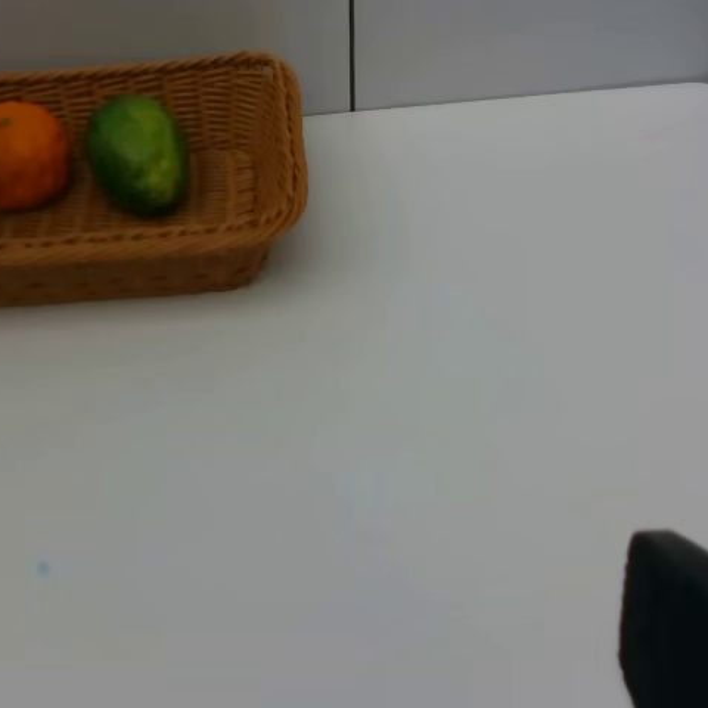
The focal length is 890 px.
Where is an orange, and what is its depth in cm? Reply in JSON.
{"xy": [14, 154], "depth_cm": 56.9}
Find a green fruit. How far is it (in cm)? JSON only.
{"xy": [137, 151], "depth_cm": 55.6}
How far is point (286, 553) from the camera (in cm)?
40.7
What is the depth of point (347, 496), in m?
0.427
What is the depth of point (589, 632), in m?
0.371
